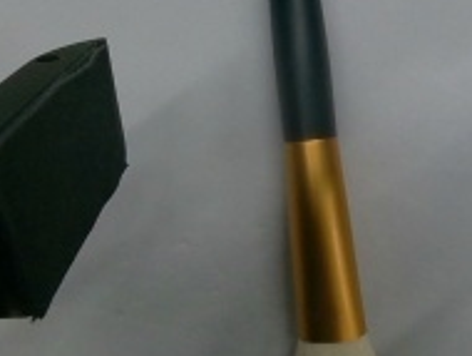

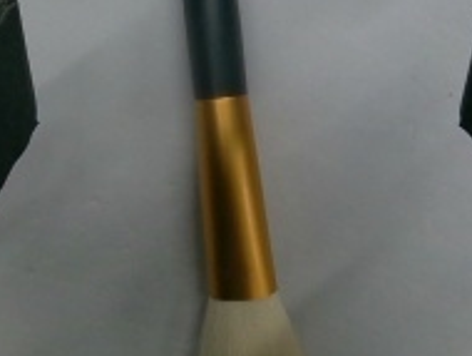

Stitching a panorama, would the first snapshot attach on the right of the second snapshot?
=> no
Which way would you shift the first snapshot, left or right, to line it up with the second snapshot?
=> left
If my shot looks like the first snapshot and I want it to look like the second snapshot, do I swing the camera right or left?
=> right
